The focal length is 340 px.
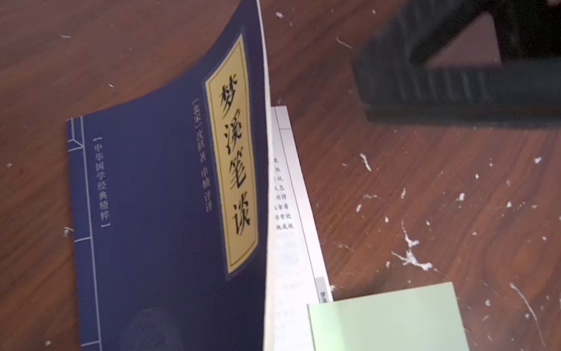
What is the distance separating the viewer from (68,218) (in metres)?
0.17

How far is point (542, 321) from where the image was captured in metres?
0.21

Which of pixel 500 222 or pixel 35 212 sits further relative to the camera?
pixel 500 222

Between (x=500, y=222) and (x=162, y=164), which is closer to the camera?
(x=162, y=164)

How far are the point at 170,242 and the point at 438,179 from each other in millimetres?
180

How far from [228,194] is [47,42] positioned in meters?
0.16

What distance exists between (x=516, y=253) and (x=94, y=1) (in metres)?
0.32

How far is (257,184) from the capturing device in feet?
0.43

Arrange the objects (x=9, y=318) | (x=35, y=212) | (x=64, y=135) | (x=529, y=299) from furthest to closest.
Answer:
(x=529, y=299), (x=64, y=135), (x=35, y=212), (x=9, y=318)

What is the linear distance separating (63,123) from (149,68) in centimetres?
6.1

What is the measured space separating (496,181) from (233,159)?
0.651 feet

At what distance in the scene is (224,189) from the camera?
6.15 inches

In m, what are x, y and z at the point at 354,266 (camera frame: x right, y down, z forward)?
(0.044, 0.052, 0.198)

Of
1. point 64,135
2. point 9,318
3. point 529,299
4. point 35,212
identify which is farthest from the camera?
point 529,299

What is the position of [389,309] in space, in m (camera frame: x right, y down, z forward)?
(0.064, 0.074, 0.193)

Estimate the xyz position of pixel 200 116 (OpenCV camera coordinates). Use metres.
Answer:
(-0.044, -0.029, 0.191)

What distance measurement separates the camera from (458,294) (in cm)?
20.7

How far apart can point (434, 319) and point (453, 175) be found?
0.314ft

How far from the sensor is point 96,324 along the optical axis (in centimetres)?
15.4

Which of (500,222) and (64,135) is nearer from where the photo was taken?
(64,135)

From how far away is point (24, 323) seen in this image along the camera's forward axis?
14.8 centimetres

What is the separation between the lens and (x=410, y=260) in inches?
8.19

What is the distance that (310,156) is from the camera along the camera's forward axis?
0.725 feet
